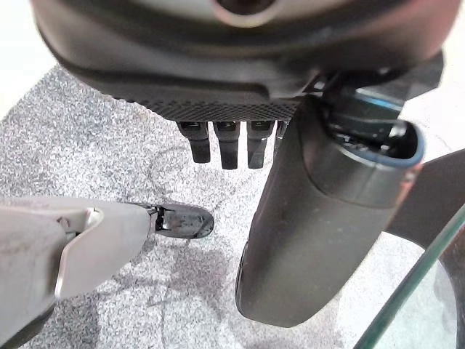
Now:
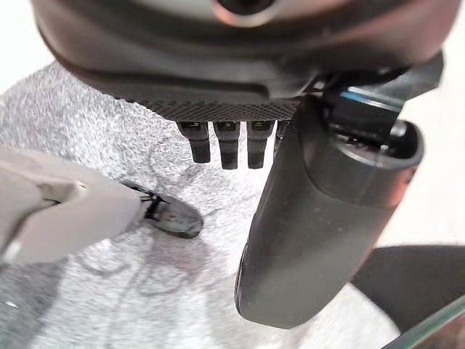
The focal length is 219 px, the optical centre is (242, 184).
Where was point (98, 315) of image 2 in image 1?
[148, 335]
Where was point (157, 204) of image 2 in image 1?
[164, 215]
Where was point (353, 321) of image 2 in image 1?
[379, 258]
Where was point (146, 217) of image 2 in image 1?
[158, 230]
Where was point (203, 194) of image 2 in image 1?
[203, 192]
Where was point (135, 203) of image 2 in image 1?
[145, 218]
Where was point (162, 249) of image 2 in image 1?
[184, 254]
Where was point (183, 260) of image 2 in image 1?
[207, 258]
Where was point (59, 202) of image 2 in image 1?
[79, 232]
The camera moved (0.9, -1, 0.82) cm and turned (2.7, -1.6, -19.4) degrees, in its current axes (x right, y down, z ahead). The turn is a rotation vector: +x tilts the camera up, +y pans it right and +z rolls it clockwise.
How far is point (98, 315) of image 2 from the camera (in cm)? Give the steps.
In image 1: (148, 335)
Lens distortion: small
With the camera's turn undone = (148, 335) rotated by (-2.7, 1.6, 19.4) degrees = (105, 308)
Parallax in x = 105 − 98 = 7 px, too small to triangulate
Depth ≈ 40.7 cm
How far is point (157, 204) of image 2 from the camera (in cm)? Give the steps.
In image 1: (164, 215)
Lens distortion: small
With the camera's turn undone = (164, 215) rotated by (-2.7, 1.6, 19.4) degrees = (163, 198)
Parallax in x = 163 − 157 = 6 px, too small to triangulate
Depth ≈ 41.8 cm
